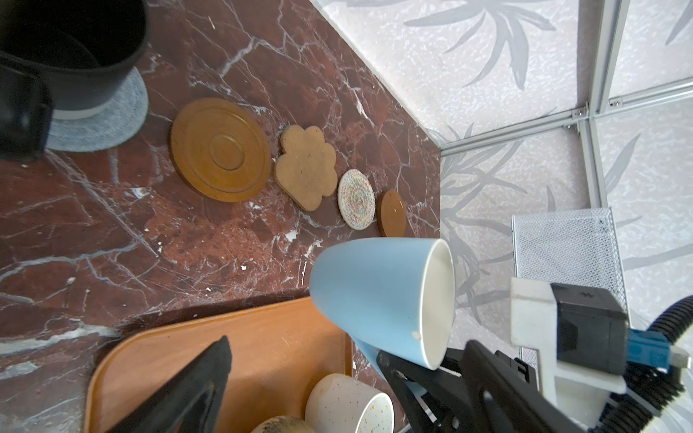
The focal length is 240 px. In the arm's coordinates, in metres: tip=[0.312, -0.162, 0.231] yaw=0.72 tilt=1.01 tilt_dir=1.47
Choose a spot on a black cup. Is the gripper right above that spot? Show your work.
Black cup: at (68, 44)
Where the gripper would land: (169, 296)
Offset right in the image ≈ -0.086 m
Offset up in the image ≈ 0.190 m
Image right, in the arm's axes = (cos(yaw), sin(yaw)) = (cos(0.72), sin(0.72)) = (0.752, 0.659)
Image up, in the arm's axes = (-sin(yaw), cos(yaw)) = (-0.659, 0.752)
Move = offset right × image right + offset up × image up = -0.086 × (0.752, 0.659) + 0.190 × (-0.659, 0.752) = (-0.190, 0.086) m
New position = tip + move = (0.312, -0.162) + (-0.190, 0.086) = (0.122, -0.076) m
Distance to move = √((-0.190)² + 0.086²) = 0.209 m
Lined up (within 0.02 m)? 0.209 ≥ 0.02, so no
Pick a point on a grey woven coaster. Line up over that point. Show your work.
Grey woven coaster: at (109, 123)
Where the gripper would land: (169, 296)
Offset right in the image ≈ -0.057 m
Offset up in the image ≈ 0.142 m
Image right, in the arm's axes = (cos(yaw), sin(yaw)) = (cos(0.72), sin(0.72)) = (0.752, 0.659)
Image up, in the arm's axes = (-sin(yaw), cos(yaw)) = (-0.659, 0.752)
Move = offset right × image right + offset up × image up = -0.057 × (0.752, 0.659) + 0.142 × (-0.659, 0.752) = (-0.136, 0.069) m
New position = tip + move = (0.312, -0.162) + (-0.136, 0.069) = (0.176, -0.093) m
Distance to move = √((-0.136)² + 0.069²) = 0.153 m
Already lined up (within 0.02 m)? 0.153 ≥ 0.02, so no
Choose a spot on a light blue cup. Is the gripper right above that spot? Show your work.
Light blue cup: at (378, 296)
Where the gripper would land: (169, 296)
Offset right in the image ≈ 0.069 m
Offset up in the image ≈ 0.010 m
Image right, in the arm's axes = (cos(yaw), sin(yaw)) = (cos(0.72), sin(0.72)) = (0.752, 0.659)
Image up, in the arm's axes = (-sin(yaw), cos(yaw)) = (-0.659, 0.752)
Move = offset right × image right + offset up × image up = 0.069 × (0.752, 0.659) + 0.010 × (-0.659, 0.752) = (0.045, 0.053) m
New position = tip + move = (0.312, -0.162) + (0.045, 0.053) = (0.357, -0.109) m
Distance to move = √(0.045² + 0.053²) = 0.070 m
Lined up (within 0.02 m)? 0.070 ≥ 0.02, so no
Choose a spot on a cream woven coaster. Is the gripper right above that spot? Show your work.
Cream woven coaster: at (356, 198)
Where the gripper would land: (169, 296)
Offset right in the image ≈ 0.278 m
Offset up in the image ≈ 0.133 m
Image right, in the arm's axes = (cos(yaw), sin(yaw)) = (cos(0.72), sin(0.72)) = (0.752, 0.659)
Image up, in the arm's axes = (-sin(yaw), cos(yaw)) = (-0.659, 0.752)
Move = offset right × image right + offset up × image up = 0.278 × (0.752, 0.659) + 0.133 × (-0.659, 0.752) = (0.121, 0.283) m
New position = tip + move = (0.312, -0.162) + (0.121, 0.283) = (0.433, 0.121) m
Distance to move = √(0.121² + 0.283²) = 0.308 m
Lined up (within 0.02 m)? 0.308 ≥ 0.02, so no
